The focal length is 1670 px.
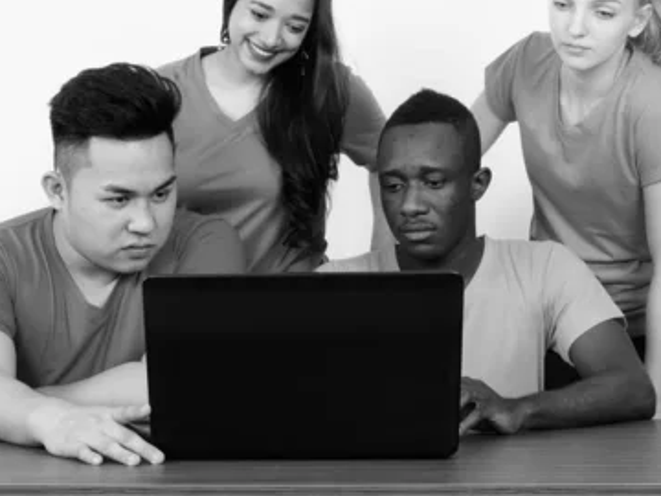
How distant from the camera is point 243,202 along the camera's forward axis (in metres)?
3.05

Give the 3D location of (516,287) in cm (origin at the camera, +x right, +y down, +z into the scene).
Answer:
(30, 6, 270)

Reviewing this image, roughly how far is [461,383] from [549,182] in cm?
87

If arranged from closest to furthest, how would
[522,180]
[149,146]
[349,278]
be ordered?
[349,278] → [149,146] → [522,180]

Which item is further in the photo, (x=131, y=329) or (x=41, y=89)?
(x=41, y=89)

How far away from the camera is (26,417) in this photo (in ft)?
7.35

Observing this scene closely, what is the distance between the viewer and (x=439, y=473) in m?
2.05

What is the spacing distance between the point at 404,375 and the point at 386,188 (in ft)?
2.19

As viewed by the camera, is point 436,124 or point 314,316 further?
point 436,124

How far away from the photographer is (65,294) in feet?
8.68

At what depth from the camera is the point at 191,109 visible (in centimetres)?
305

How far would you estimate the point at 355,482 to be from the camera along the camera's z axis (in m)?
2.00

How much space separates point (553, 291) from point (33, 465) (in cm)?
95

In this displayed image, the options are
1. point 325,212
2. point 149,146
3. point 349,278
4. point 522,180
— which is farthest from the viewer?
point 522,180

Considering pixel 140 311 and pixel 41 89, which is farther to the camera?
pixel 41 89

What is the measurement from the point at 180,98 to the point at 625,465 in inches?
43.2

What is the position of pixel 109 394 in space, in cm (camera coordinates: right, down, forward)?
(-33, 22, 246)

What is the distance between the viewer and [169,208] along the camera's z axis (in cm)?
260

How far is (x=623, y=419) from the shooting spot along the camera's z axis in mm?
2437

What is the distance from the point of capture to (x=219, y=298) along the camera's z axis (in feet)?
6.64

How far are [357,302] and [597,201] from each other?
113 cm

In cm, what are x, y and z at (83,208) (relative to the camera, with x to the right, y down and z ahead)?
(-38, -6, 258)

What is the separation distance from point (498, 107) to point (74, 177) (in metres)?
0.97
